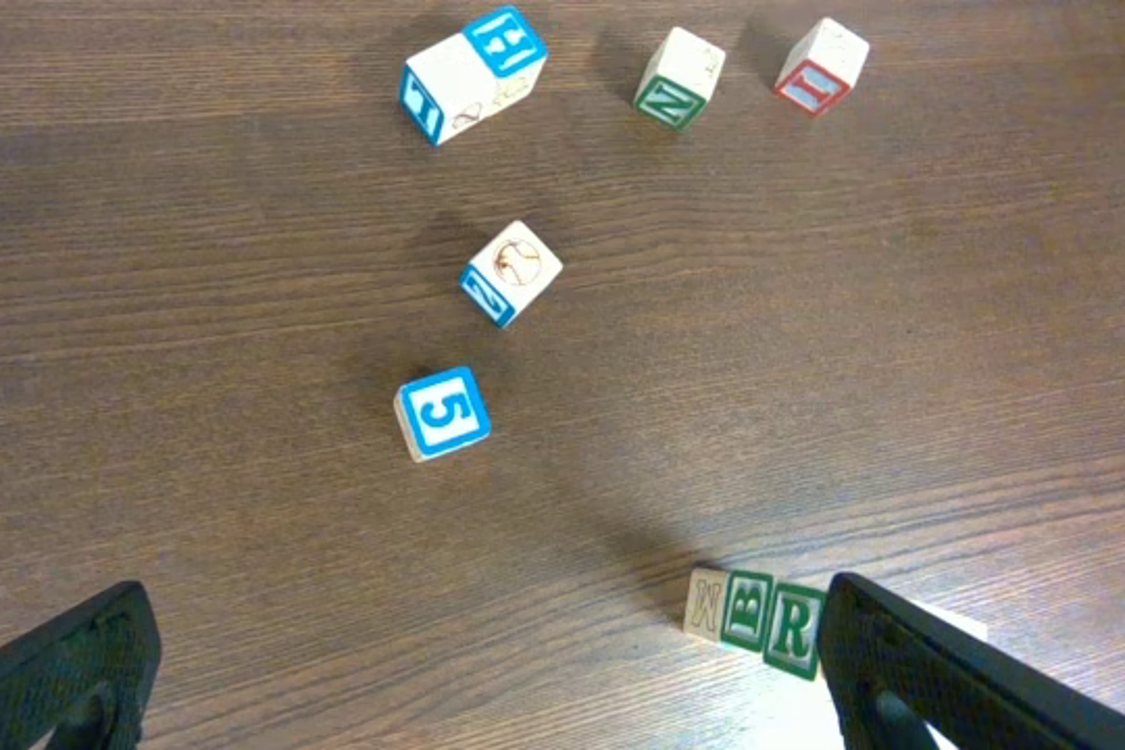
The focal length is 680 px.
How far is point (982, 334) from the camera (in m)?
0.379
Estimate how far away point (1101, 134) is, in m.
0.434
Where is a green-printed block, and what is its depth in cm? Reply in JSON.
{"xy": [798, 603], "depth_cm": 24.2}
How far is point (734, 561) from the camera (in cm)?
31.8
